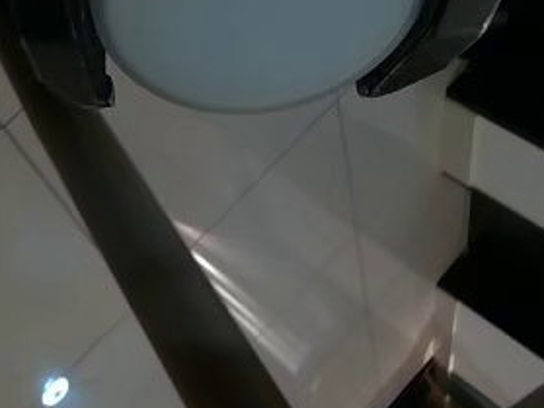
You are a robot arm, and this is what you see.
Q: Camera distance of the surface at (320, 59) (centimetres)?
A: 8 cm.
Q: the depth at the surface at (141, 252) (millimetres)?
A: 460 mm.
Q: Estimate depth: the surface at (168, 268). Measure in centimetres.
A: 45 cm.
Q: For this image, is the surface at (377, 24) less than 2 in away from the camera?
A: Nope.
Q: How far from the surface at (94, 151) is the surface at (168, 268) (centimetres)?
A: 11 cm.
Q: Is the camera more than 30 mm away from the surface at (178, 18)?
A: Yep.
